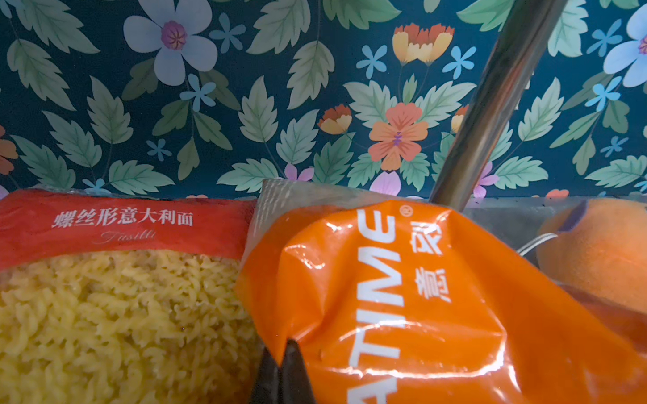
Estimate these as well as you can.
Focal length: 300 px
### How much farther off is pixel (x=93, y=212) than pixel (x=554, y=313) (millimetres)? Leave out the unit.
51

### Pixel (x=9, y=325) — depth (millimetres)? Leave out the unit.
118

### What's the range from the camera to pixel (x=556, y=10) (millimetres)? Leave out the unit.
155

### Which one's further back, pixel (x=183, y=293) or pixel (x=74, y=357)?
pixel (x=183, y=293)

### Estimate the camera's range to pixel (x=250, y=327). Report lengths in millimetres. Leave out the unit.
151

